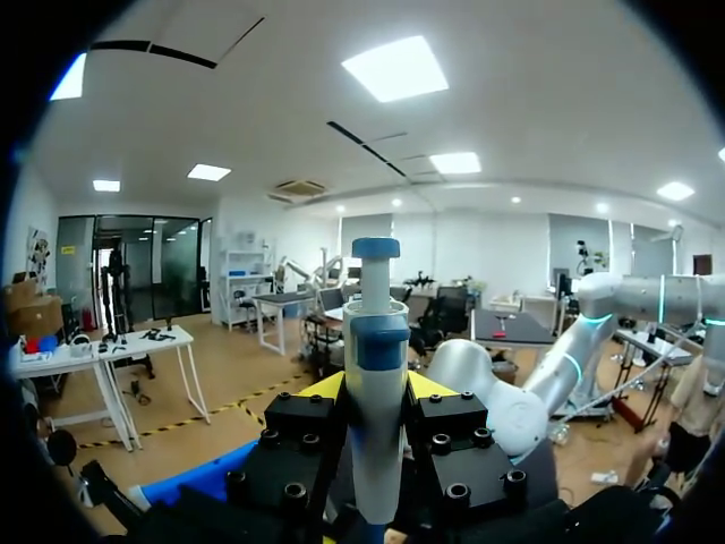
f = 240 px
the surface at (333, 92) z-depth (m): 1.45
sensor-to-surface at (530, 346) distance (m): 1.46
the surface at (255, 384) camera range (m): 2.14
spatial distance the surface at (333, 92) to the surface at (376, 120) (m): 0.58
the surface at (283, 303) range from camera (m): 3.01
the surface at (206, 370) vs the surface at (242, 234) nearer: surface at (206, 370)
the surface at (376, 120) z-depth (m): 1.92
